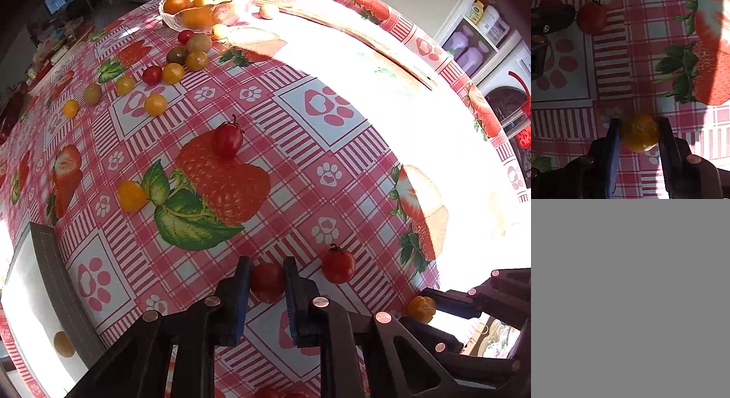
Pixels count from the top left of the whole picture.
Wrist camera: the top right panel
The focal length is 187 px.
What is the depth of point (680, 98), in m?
0.12
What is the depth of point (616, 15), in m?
0.13
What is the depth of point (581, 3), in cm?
13.3
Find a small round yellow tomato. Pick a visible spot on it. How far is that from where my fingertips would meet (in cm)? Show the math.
Where the fingertips would meet: at (640, 128), depth: about 12.9 cm
Small round yellow tomato: at (639, 132), depth: about 10.6 cm
Ahead = object depth - fingertip depth = 10.6 - 12.9 = -2.3 cm
Right of the fingertips: about -0.1 cm
Down from the fingertips: about -0.4 cm
Total distance = sqrt(ahead^2 + right^2 + down^2) = sqrt((-2.3)^2 + (-0.1)^2 + (-0.4)^2) = 2.3 cm
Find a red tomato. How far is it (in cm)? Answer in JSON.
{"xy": [550, 1], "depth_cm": 13.5}
